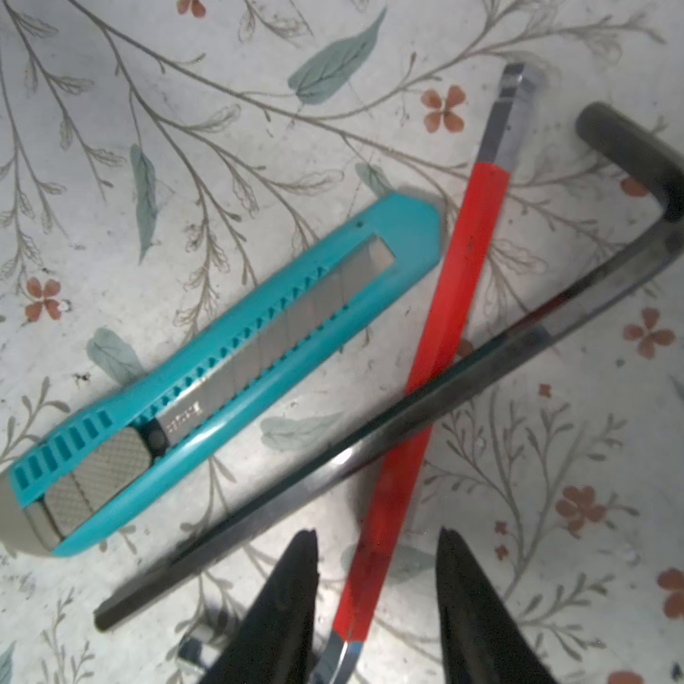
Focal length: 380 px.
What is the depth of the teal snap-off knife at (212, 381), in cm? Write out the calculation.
Actual span ≈ 15.6 cm
Edge pixels: (3, 542), (436, 210)
Span in the image = √((436 − 3)² + (542 − 210)²) = 546 px
Distance from the camera = focal length × actual span ÷ span in the image = 380 × 15.6 ÷ 546 = 10.9 cm
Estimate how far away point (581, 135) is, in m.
0.108
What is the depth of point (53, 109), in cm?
12.7
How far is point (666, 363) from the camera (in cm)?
10.6
